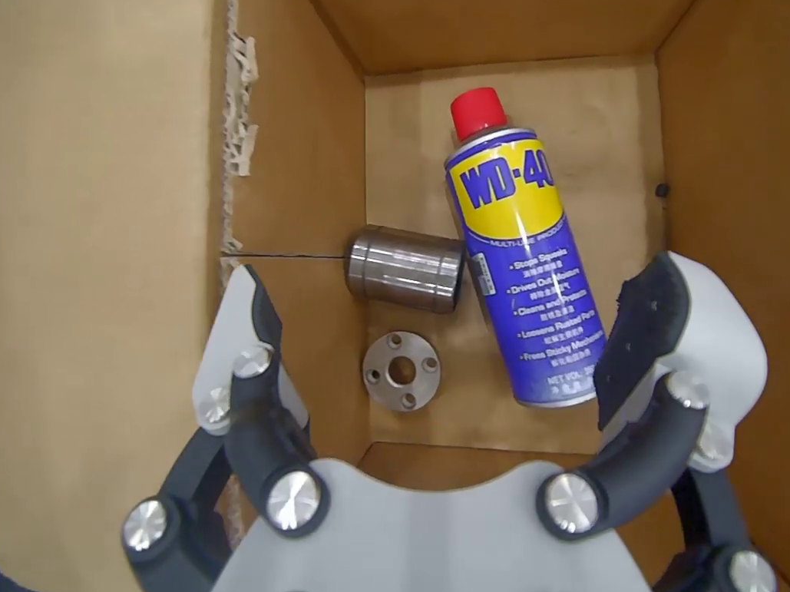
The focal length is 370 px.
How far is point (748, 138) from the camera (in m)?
0.17
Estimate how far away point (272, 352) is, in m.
0.09
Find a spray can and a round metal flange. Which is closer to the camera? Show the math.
Spray can: pixel (523, 255), depth ≈ 20.6 cm
Round metal flange: pixel (401, 368), depth ≈ 26.8 cm
Depths: 20.6 < 26.8
Answer: spray can
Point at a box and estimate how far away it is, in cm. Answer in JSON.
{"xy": [680, 21], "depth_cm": 21.7}
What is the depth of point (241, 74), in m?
0.14
